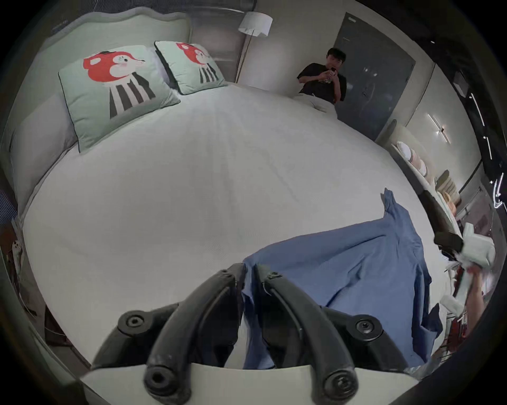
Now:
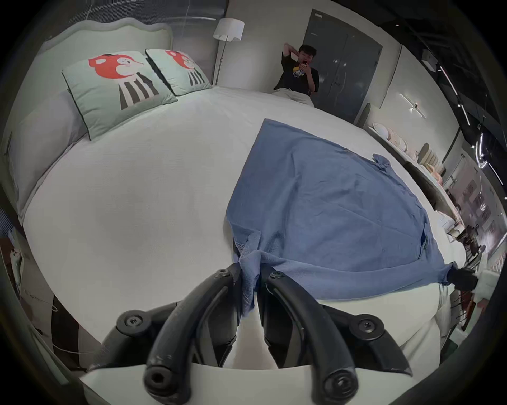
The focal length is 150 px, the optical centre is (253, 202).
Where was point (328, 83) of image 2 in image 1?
[355, 93]
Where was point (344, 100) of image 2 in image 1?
[371, 113]
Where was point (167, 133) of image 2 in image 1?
[144, 159]
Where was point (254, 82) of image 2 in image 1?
[278, 82]
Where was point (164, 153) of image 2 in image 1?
[130, 193]
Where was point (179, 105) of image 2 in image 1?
[177, 110]
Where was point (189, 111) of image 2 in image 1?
[182, 122]
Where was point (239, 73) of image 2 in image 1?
[264, 70]
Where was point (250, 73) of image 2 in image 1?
[275, 72]
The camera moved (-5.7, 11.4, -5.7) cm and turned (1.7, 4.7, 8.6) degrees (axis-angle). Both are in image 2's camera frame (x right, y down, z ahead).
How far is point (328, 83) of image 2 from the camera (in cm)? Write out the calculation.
Match in image 1: (355, 93)
Lens distortion: too large to triangulate
Estimated depth ~ 194.4 cm
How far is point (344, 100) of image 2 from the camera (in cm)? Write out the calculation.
Match in image 1: (371, 113)
Lens distortion: too large to triangulate
Estimated depth ~ 210.4 cm
